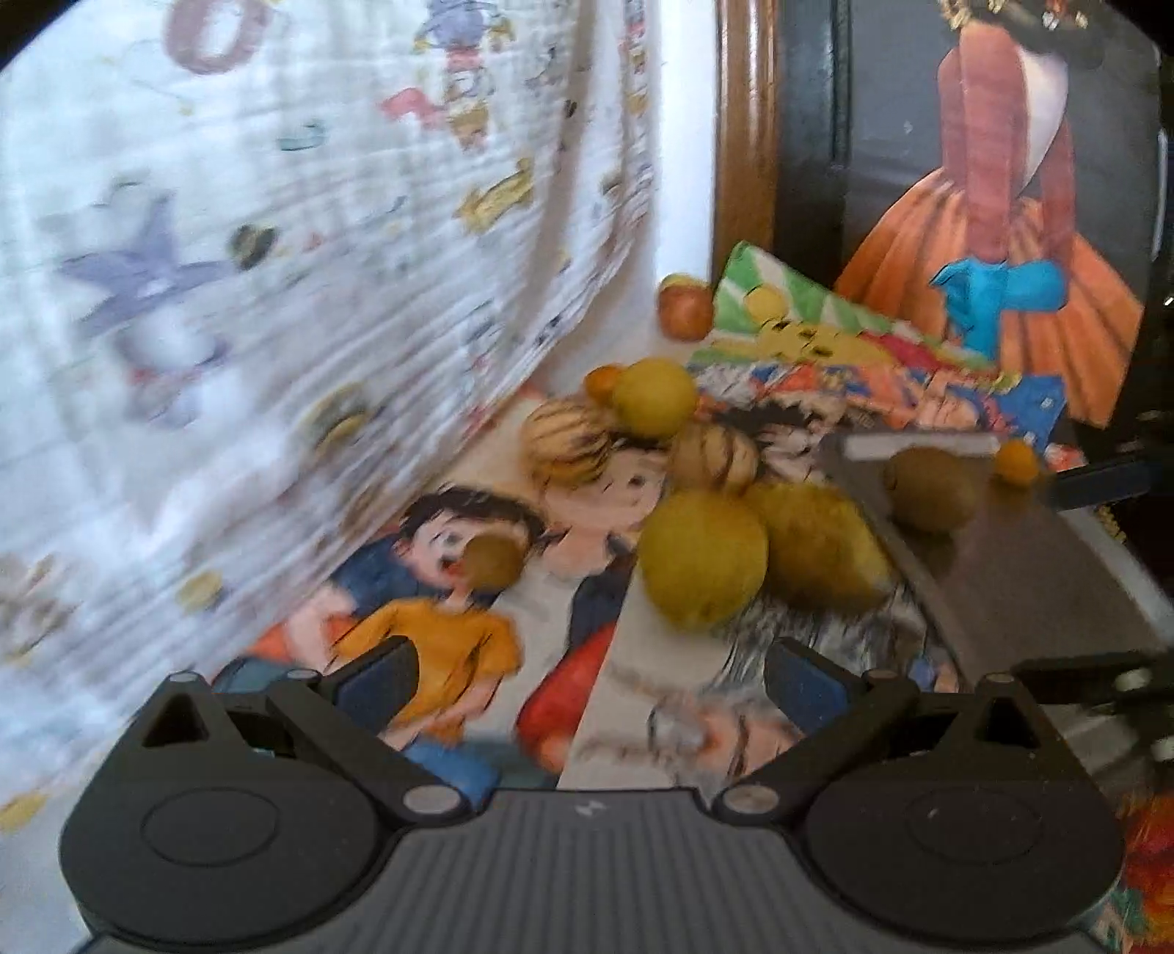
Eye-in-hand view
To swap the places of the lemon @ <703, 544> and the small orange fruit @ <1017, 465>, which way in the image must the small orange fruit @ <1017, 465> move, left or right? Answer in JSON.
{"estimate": "left"}
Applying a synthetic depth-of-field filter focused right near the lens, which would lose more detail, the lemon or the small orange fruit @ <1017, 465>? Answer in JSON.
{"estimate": "the small orange fruit"}
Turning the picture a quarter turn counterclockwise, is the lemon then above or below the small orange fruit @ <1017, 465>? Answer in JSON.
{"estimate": "below"}
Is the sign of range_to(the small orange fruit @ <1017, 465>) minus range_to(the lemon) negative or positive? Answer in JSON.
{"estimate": "positive"}
